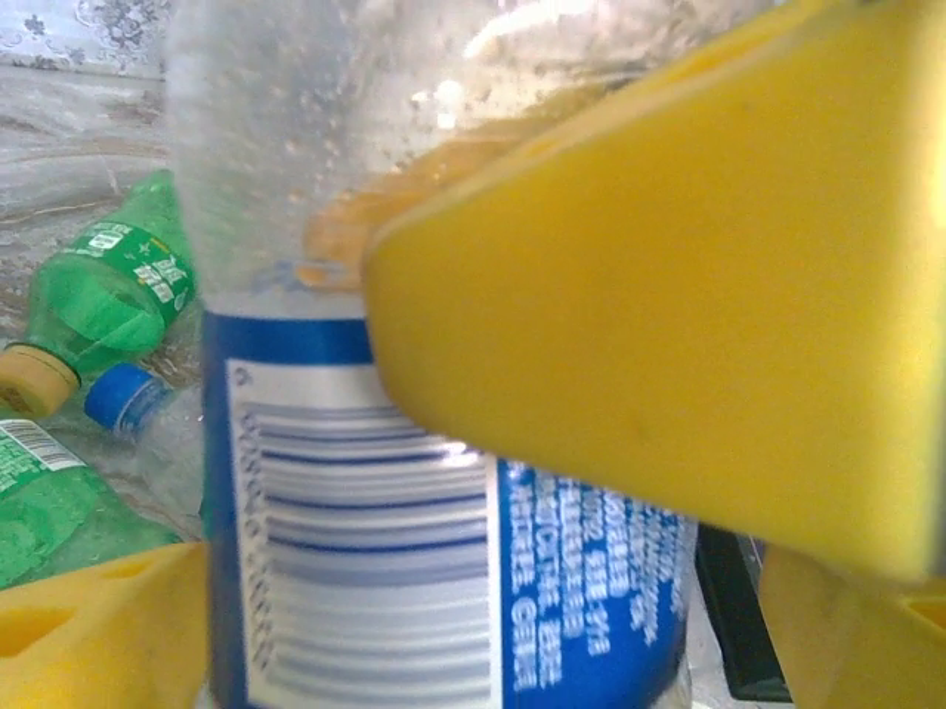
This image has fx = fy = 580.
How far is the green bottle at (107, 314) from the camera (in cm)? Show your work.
Physical size ~ 5.9 cm
Opposite edges: (56, 254), (142, 355)
Size in pixels = sqrt((142 - 56)**2 + (355 - 254)**2) = 133 px
Distance from the camera = focal length * physical size / size in pixels = 580 * 5.9 / 133 = 25.7 cm
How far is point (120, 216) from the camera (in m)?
0.293
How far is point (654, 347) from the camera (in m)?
0.040
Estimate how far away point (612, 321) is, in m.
0.041
